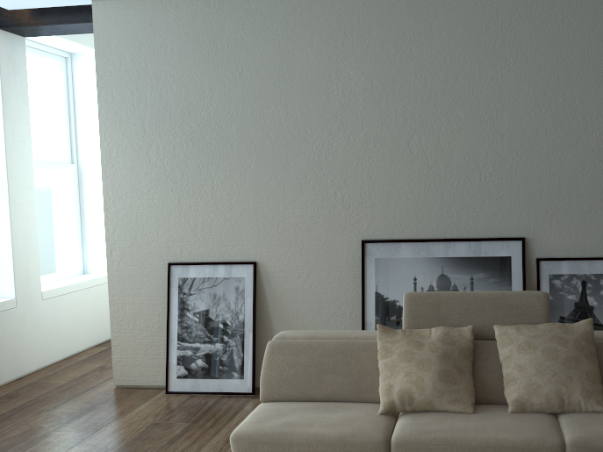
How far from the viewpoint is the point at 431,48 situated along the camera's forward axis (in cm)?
556

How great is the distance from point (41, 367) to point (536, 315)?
4.75 m

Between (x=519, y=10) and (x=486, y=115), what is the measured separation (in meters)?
0.75

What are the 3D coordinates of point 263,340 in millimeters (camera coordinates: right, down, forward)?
(-287, 873, 5961)

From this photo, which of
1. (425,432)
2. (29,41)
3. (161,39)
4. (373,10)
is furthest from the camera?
(29,41)

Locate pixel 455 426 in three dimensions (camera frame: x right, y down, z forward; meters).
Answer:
(0.73, 0.95, 3.62)

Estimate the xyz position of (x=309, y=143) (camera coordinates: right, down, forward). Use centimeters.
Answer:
(6, -61, 580)

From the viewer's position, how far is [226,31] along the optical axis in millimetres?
5891

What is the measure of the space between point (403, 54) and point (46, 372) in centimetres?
406

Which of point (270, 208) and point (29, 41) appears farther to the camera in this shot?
point (29, 41)

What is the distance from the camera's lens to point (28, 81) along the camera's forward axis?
7.70 metres

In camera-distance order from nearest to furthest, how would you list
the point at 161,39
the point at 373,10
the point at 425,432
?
the point at 425,432
the point at 373,10
the point at 161,39

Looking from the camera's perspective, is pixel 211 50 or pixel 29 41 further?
pixel 29 41

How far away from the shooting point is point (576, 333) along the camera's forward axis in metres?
3.87

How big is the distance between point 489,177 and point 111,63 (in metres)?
2.99

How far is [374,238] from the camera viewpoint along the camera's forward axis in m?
5.73

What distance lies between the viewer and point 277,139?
230 inches

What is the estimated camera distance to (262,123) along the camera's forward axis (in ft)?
19.3

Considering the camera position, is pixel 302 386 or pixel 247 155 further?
pixel 247 155

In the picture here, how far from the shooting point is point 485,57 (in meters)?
5.48

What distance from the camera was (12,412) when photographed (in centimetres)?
564

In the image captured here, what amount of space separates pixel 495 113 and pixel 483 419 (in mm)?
2546

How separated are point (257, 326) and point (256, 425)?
2.18m
